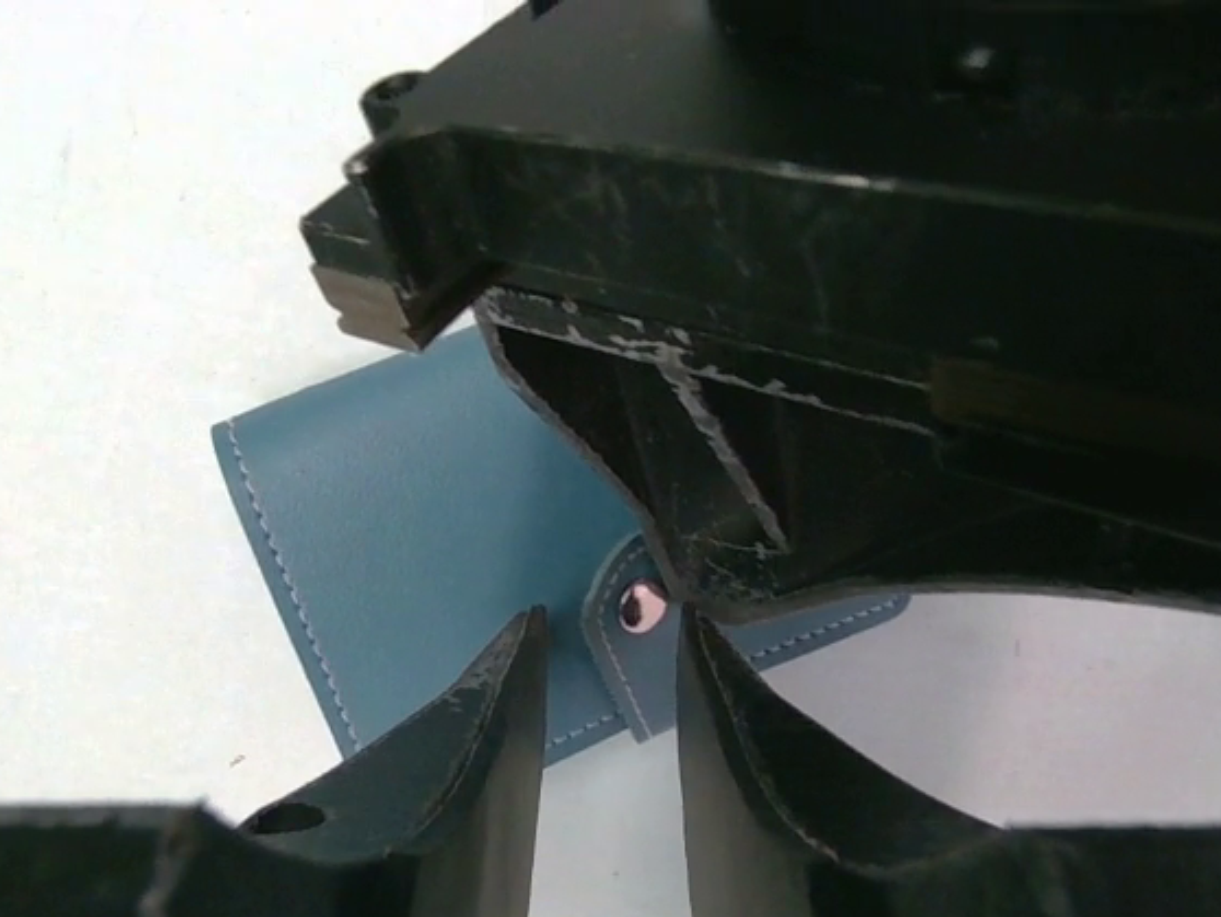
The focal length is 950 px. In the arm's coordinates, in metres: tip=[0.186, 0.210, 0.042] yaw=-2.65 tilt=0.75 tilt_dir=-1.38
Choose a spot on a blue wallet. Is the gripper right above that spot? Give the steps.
Blue wallet: at (427, 513)
Going straight down, the gripper lands at: (597, 620)
Error right in the image ≈ -0.028 m
Error up in the image ≈ 0.018 m
Image right, in the arm's axes = (cos(yaw), sin(yaw)) = (cos(-2.65), sin(-2.65)) = (-0.882, -0.472)
Image up, in the arm's axes = (-sin(yaw), cos(yaw)) = (0.472, -0.882)
Move = error right × image right + error up × image up = -0.028 × (-0.882, -0.472) + 0.018 × (0.472, -0.882) = (0.033, -0.003) m
Target = tip + move = (0.186, 0.210) + (0.033, -0.003) = (0.219, 0.207) m
Distance to move = √(0.033² + (-0.003)²) = 0.033 m
Lined up (within 0.02 m)? 0.033 ≥ 0.02, so no
